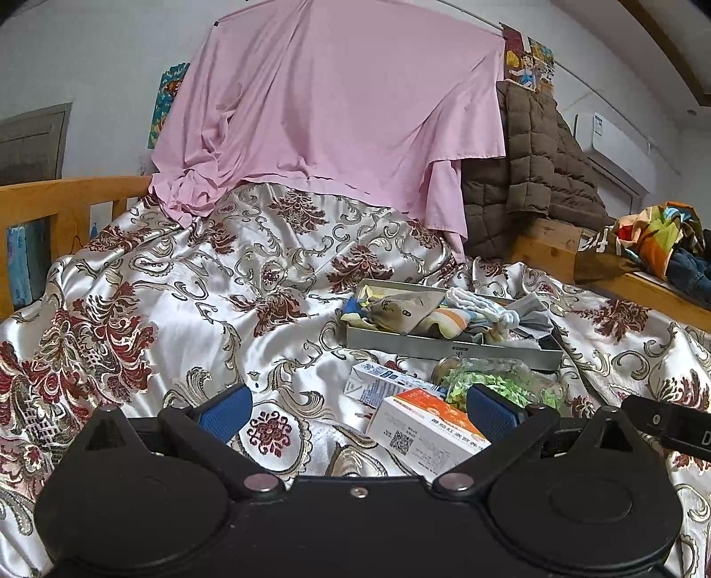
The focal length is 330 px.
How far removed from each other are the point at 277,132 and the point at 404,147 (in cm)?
49.3

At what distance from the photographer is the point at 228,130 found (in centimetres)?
101.2

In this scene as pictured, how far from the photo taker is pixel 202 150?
3.363 feet

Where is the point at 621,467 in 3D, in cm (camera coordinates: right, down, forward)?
(6.0, 3.7, 5.2)

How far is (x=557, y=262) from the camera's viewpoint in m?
0.777

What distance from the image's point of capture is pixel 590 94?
4.455ft

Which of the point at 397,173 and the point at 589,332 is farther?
the point at 397,173

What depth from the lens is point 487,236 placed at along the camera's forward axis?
0.976 m

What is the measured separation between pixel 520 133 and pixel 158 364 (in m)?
1.096

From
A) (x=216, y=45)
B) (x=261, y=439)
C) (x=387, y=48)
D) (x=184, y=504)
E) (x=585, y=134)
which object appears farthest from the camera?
(x=585, y=134)

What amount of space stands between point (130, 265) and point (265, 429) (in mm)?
296

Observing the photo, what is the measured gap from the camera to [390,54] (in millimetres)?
1071

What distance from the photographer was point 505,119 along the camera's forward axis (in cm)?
90.0

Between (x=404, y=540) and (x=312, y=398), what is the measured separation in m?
0.299

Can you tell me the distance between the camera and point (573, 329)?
1.680 feet

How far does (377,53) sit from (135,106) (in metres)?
1.021

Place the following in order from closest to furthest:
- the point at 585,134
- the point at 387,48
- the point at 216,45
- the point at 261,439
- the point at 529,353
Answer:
the point at 261,439 < the point at 529,353 < the point at 216,45 < the point at 387,48 < the point at 585,134

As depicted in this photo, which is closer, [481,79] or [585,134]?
[481,79]

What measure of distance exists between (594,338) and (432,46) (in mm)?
1329

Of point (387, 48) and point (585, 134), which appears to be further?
point (585, 134)

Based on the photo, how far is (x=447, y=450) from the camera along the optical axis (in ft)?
0.808

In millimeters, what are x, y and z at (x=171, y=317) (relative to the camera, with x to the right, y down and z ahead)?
(-190, 11, 299)

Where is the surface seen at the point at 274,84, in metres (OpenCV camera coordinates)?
(-0.319, -0.832, 1.016)
